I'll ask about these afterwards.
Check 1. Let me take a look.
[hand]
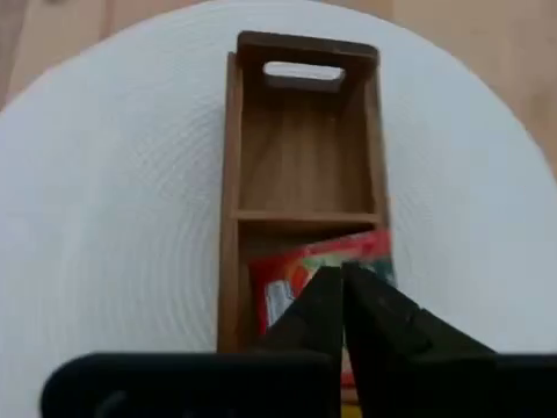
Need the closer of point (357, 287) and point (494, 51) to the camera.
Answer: Point (357, 287)
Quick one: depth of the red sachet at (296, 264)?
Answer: 16.8 cm
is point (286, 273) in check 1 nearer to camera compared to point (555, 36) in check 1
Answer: Yes
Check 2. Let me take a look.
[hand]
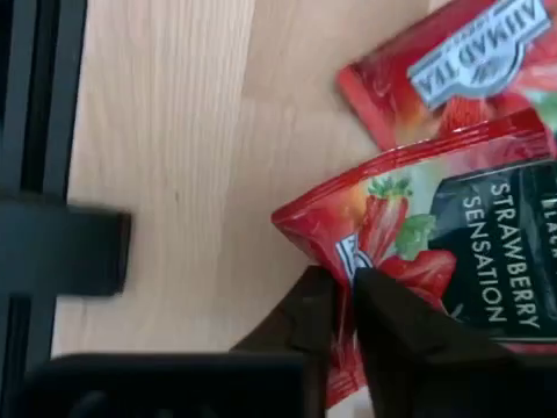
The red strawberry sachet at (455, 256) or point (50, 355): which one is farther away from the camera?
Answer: Point (50, 355)
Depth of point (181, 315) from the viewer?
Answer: 11.1 cm
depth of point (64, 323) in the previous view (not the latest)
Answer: 18.9 cm
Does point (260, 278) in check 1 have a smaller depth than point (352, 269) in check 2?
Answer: No
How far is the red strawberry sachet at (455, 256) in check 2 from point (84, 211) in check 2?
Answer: 10.3 cm
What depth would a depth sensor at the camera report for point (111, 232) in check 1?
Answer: 20.4 cm
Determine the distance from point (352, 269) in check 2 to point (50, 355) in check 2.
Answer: 9.5 cm
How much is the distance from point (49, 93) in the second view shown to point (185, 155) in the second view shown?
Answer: 4.2 cm
